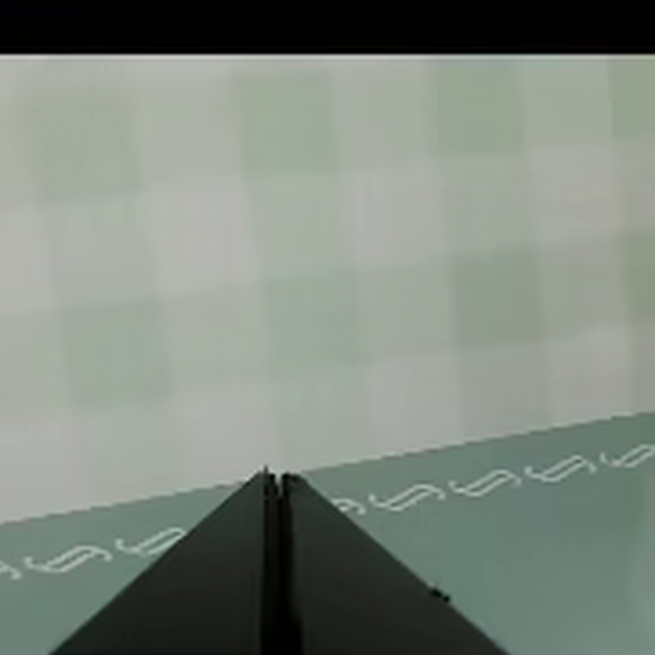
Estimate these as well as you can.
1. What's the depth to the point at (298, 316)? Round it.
35 cm
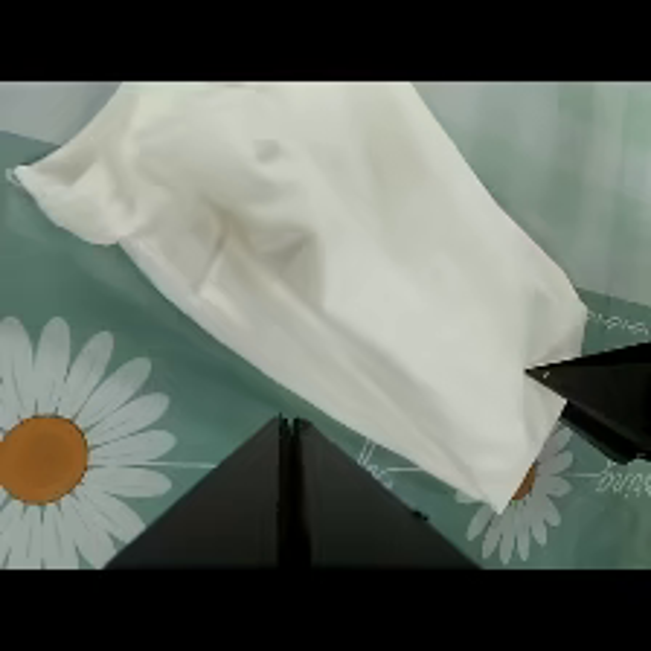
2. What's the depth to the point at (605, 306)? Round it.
52 cm
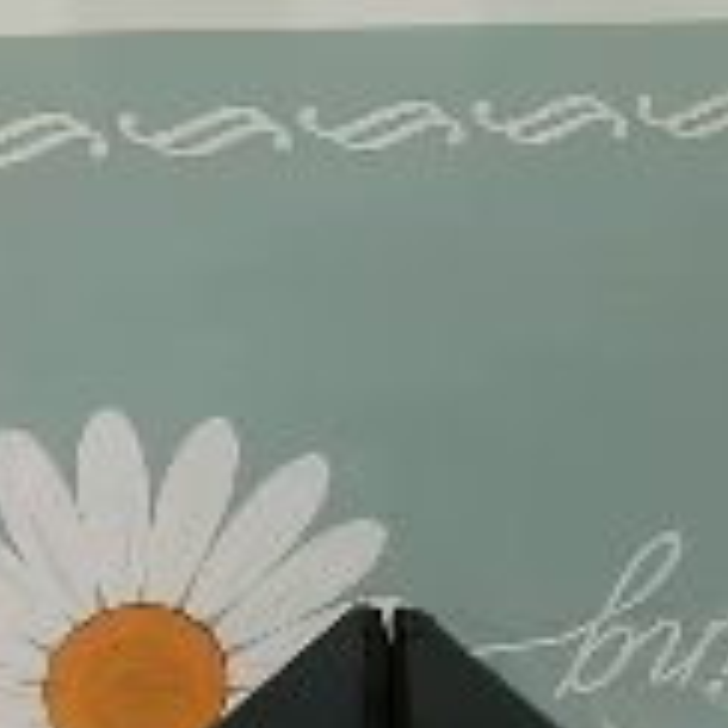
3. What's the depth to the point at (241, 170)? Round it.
28 cm
